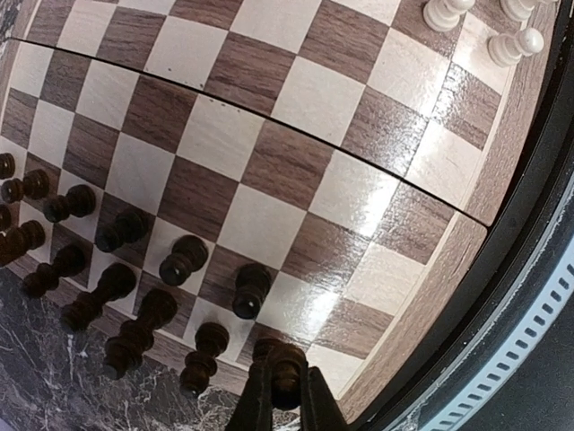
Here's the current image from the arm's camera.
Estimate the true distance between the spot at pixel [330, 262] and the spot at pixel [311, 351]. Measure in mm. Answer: Approx. 50 mm.
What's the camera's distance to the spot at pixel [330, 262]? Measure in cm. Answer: Approx. 13.2 cm.
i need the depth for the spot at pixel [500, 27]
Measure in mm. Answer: Approx. 100 mm.
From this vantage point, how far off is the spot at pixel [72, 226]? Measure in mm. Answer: Approx. 137 mm.
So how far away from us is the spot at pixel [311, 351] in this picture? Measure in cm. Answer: Approx. 14.5 cm.
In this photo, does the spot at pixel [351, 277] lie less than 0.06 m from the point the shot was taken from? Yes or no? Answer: No.
